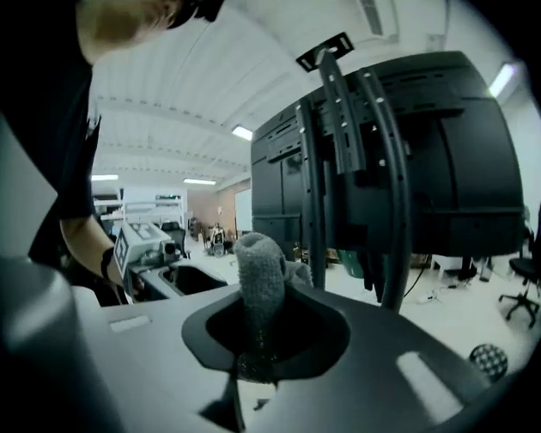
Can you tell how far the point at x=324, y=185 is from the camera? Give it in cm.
40.7 cm.
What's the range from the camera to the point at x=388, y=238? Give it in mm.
270 mm.
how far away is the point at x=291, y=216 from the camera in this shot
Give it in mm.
553 mm.
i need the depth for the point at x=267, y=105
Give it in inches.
68.8 in.
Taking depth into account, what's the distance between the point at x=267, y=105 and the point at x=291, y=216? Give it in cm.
218.5 cm.
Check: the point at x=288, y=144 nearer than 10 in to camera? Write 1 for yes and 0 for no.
0
